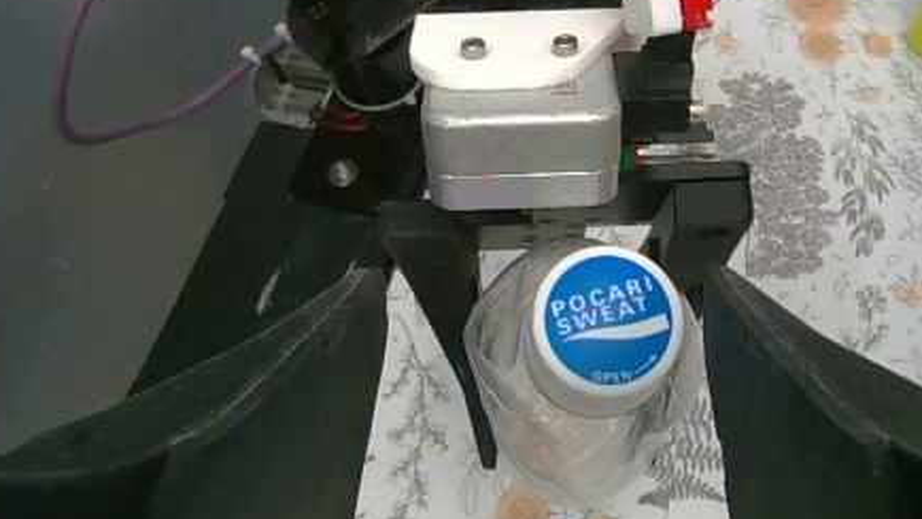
The white-rimmed blue bottle cap @ (604, 347) sits 0.6 inches from the gripper's fingertips.
